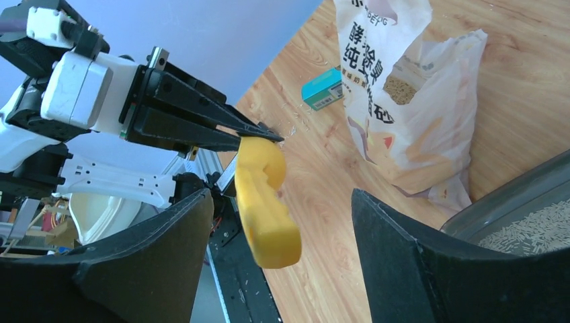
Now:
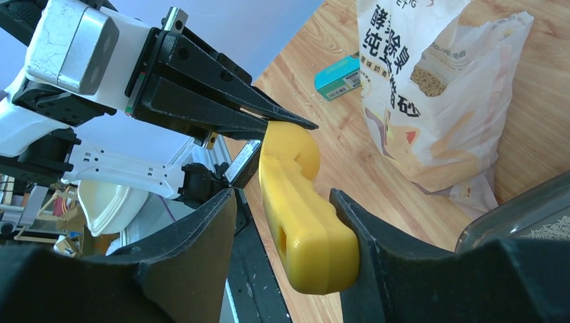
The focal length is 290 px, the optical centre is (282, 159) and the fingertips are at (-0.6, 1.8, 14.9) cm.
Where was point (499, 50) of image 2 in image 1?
[458, 62]
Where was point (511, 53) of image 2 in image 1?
[469, 65]
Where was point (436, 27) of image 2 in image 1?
[404, 43]
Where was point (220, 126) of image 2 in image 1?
[200, 143]
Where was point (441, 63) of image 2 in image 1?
[414, 74]
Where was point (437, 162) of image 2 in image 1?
[413, 165]
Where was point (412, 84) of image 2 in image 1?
[384, 93]
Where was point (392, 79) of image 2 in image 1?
[369, 89]
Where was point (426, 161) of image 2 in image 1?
[403, 165]
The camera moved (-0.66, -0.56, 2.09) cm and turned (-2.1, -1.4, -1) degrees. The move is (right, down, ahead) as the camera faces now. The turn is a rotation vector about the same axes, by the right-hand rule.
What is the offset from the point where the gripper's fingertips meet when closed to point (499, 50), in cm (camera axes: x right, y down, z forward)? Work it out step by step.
Match in image 1: (458, 62)
Lens distortion: small
With the camera's turn undone = (458, 62) rotated by (2.1, 1.4, 1) degrees = (472, 52)
Shift in x = 472 - 499 = -27 px
Pixels from centre = 472 - 282 = 190 px
Depth = (focal length * move right - pixels from centre * move ahead) / shift = (290 * (-0.66) - 190 * 2.09) / (-27) = (-191.4 - 397.1) / (-27) = -588.5 / (-27) = 21.8 cm
Right of the camera: about 16.6 cm
Down from the camera: about -8.4 cm
From the fingertips = (right, down, depth) - fingertips = (16.6, -8.4, 21.8) - (-0.6, 1.8, 14.9) = (17.2, -10.2, 6.9) cm
Is that point where the fingertips would close? no
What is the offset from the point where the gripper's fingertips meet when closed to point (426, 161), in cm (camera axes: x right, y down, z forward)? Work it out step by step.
Match in image 1: (403, 165)
Lens distortion: small
With the camera's turn undone = (403, 165) rotated by (2.1, 1.4, 1) degrees = (411, 157)
Shift in x = 411 - 426 = -15 px
Pixels from centre = 411 - 282 = 129 px
Depth = (focal length * move right - pixels from centre * move ahead) / shift = (290 * (-0.66) - 129 * 2.09) / (-15) = (-191.4 - 269.61) / (-15) = -461.01 / (-15) = 30.7 cm
Right of the camera: about 15.4 cm
Down from the camera: about 0.2 cm
From the fingertips = (right, down, depth) - fingertips = (15.4, 0.2, 30.7) - (-0.6, 1.8, 14.9) = (16.0, -1.6, 15.8) cm
Is that point where the fingertips would close? no
